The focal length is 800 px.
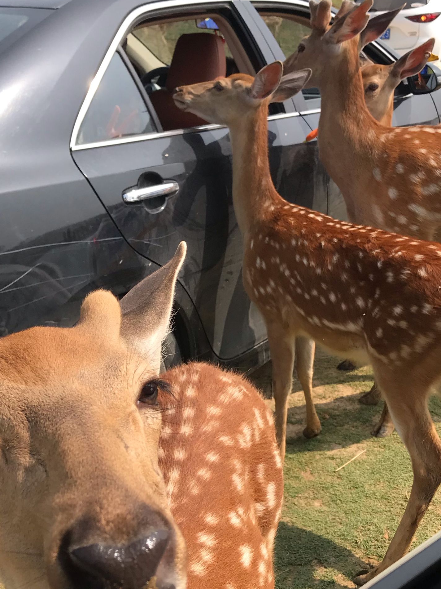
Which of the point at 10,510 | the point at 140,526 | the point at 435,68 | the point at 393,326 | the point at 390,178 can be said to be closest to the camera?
the point at 140,526

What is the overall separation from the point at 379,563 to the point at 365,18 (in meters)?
3.37

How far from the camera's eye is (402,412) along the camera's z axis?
324 centimetres

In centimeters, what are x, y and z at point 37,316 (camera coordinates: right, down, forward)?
(-61, 7, 268)

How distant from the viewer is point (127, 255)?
3.02 m

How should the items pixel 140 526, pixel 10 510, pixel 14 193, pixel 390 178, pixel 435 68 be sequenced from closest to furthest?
1. pixel 140 526
2. pixel 10 510
3. pixel 14 193
4. pixel 390 178
5. pixel 435 68

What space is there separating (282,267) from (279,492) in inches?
50.1

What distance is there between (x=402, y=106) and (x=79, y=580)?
5.25 m

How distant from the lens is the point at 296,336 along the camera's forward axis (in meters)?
4.03

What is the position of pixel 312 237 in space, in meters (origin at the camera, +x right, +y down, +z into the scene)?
(0.42, -0.26, 3.74)

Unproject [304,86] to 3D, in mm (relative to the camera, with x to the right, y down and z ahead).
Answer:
(501, -1232, 4809)

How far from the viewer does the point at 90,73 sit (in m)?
3.08

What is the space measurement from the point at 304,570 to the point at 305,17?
353cm

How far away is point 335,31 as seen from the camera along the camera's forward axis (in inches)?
200

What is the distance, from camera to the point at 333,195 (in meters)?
5.07

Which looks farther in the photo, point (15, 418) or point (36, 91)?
point (36, 91)

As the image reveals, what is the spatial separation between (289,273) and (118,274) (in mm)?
1014

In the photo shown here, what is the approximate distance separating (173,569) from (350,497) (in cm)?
255

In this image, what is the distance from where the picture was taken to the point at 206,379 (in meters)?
2.79

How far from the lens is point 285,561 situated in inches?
125

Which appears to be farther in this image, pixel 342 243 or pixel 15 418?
pixel 342 243

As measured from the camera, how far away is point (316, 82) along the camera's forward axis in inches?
215

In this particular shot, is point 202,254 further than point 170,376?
Yes
